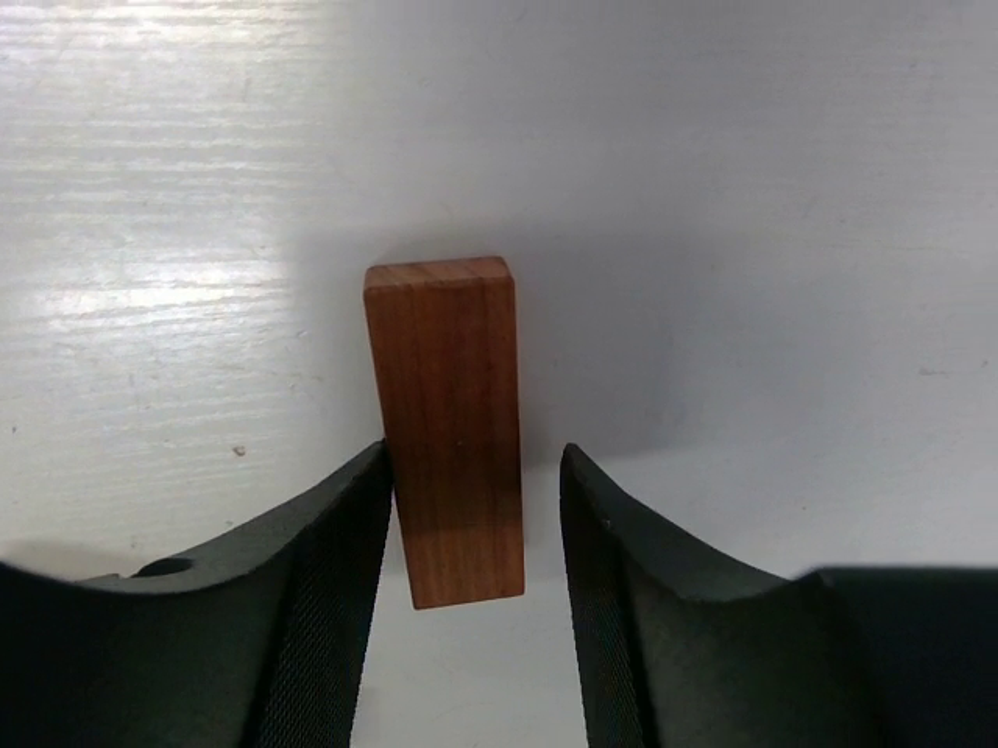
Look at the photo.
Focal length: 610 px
- What distance lies between the reddish-brown wooden cuboid at [449, 421] and the tips of the gripper? Use cm.
- 2.0 centimeters
